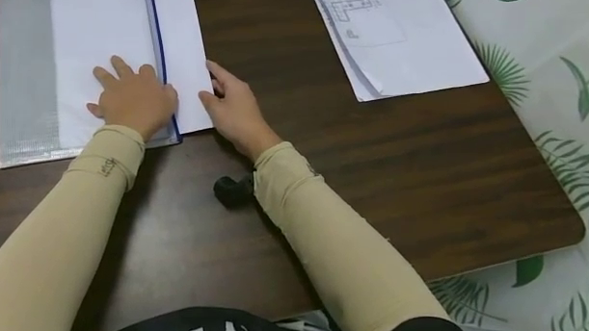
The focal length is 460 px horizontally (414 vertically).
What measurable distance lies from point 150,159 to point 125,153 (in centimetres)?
14.0

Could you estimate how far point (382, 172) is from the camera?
0.64 metres

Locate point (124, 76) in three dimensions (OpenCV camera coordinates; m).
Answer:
(-0.220, -0.129, 0.566)

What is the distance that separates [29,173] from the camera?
0.53 metres

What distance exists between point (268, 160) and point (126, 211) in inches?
7.77

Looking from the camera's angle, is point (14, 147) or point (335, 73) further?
point (335, 73)

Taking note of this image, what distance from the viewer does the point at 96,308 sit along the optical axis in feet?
1.69

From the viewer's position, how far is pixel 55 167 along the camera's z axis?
0.54 m

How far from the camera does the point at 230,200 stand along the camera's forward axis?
576 millimetres

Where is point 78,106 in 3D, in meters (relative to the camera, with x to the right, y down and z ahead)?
(-0.286, -0.086, 0.572)

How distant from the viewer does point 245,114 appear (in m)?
0.55

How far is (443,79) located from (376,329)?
1.461 feet

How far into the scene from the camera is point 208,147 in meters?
0.61

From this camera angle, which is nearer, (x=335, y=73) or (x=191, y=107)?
(x=191, y=107)

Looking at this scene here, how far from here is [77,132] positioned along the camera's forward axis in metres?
0.56

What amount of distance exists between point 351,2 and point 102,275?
59.0 cm

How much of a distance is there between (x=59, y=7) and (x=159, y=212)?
376 millimetres

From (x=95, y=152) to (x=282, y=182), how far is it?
203mm

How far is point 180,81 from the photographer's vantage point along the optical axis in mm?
617

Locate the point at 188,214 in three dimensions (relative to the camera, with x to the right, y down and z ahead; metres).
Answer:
(-0.132, 0.068, 0.574)
